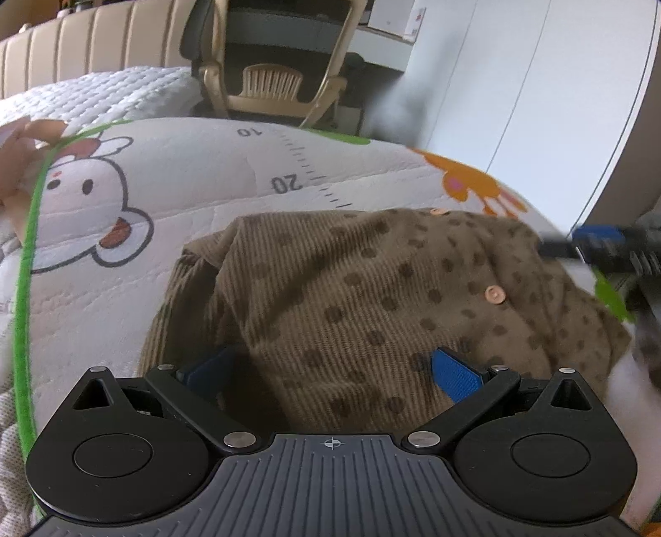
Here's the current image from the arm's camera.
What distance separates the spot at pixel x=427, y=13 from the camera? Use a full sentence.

The camera sees the spot at pixel x=427, y=13 at a depth of 1054 mm.

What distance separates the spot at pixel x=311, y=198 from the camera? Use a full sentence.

The camera sees the spot at pixel x=311, y=198 at a depth of 299 mm.

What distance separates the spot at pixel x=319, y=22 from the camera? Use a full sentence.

The camera sees the spot at pixel x=319, y=22 at a depth of 763 mm.

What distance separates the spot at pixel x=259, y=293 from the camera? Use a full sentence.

The camera sees the spot at pixel x=259, y=293 at a depth of 150 mm.

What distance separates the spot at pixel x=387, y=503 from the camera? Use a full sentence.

The camera sees the spot at pixel x=387, y=503 at a depth of 41 mm.

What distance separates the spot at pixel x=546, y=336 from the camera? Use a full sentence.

The camera sees the spot at pixel x=546, y=336 at a depth of 184 mm.

